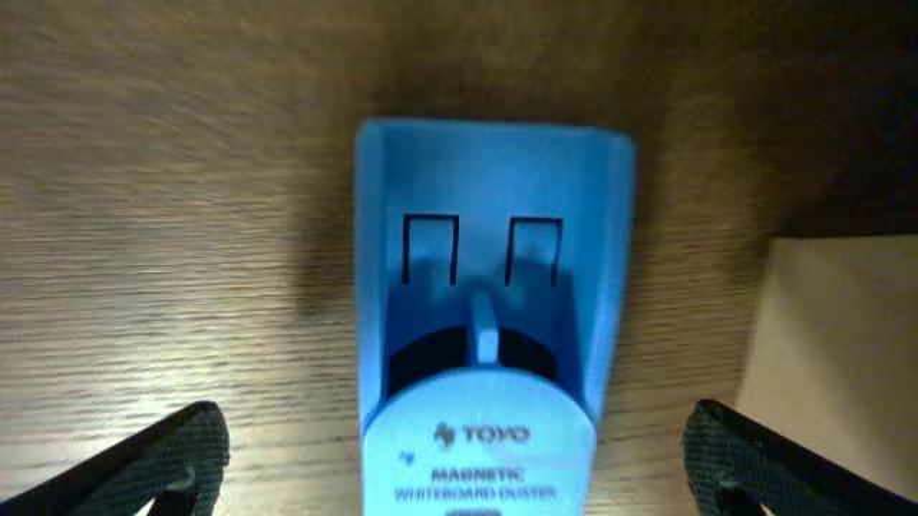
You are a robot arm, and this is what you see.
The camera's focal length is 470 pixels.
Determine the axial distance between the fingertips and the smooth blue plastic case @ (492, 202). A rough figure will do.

2 cm

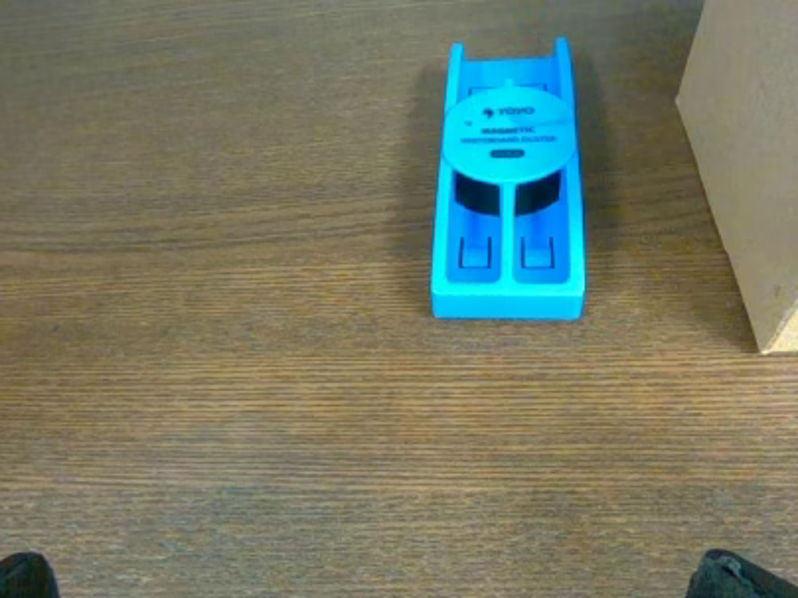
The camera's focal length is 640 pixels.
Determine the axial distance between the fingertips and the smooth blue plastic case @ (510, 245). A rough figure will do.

15 cm

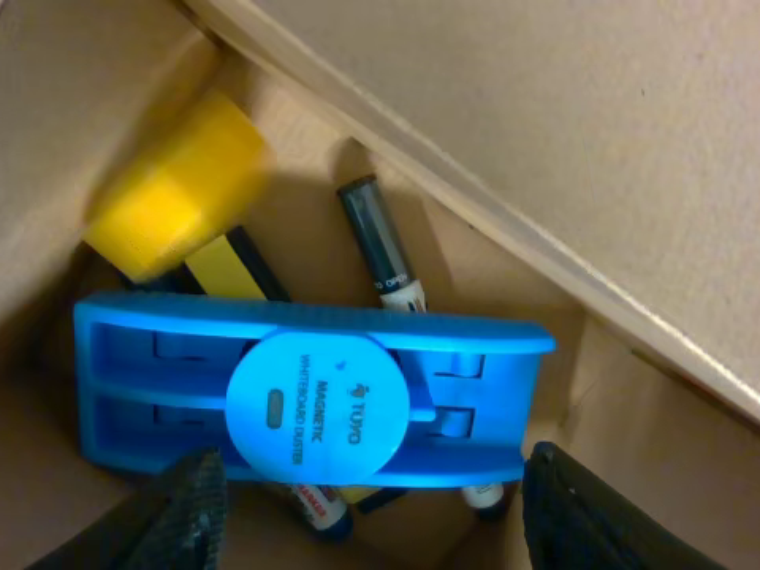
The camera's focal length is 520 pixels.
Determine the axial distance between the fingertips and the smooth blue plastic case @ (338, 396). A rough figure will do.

5 cm

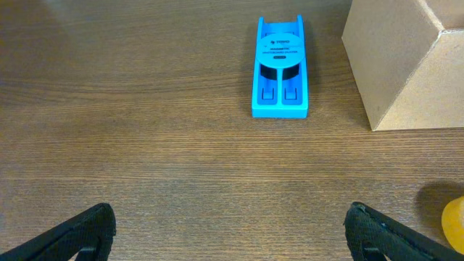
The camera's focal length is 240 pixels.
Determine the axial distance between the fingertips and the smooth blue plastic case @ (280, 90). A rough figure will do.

15 cm

